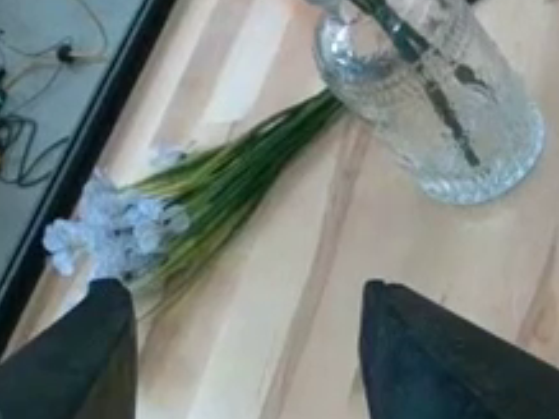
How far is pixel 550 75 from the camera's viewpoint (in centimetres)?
39.3

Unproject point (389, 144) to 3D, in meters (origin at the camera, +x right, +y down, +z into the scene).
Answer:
(0.046, -0.028, 0.363)

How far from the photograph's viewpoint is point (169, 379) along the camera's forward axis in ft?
1.413

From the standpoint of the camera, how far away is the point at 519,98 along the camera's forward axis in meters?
0.362

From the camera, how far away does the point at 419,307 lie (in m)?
0.099

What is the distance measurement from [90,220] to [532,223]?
0.256 m

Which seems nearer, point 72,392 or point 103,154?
point 72,392

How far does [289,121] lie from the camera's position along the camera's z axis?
18.26 inches

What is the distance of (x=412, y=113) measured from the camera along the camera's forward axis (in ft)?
1.109

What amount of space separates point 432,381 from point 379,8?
9.87 inches

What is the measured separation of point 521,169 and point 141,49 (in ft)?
1.185

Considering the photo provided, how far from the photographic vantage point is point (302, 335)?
1.297 feet

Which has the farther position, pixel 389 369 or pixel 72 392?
pixel 389 369

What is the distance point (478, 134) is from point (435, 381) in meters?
0.278

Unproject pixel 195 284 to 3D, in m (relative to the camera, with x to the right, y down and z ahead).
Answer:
(-0.048, 0.041, 0.458)

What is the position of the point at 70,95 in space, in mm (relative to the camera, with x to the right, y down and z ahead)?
(-699, -377, 2670)

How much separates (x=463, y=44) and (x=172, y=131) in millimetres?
271

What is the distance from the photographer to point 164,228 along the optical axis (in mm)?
454

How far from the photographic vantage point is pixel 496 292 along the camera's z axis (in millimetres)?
349

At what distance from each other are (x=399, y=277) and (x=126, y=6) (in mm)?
2579

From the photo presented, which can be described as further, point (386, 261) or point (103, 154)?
point (103, 154)

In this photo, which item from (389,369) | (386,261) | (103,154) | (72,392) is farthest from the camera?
(103,154)

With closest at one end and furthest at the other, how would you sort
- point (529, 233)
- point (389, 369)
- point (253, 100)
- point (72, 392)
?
point (72, 392) → point (389, 369) → point (529, 233) → point (253, 100)
